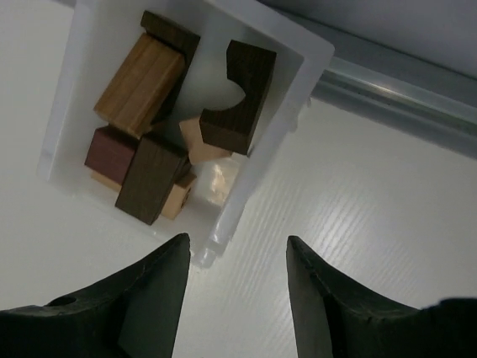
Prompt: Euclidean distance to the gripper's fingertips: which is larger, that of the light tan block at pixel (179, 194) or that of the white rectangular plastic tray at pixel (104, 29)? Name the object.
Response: white rectangular plastic tray

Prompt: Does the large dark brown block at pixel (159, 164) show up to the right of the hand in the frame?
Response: No.

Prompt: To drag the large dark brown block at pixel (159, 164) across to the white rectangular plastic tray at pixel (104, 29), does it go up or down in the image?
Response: up

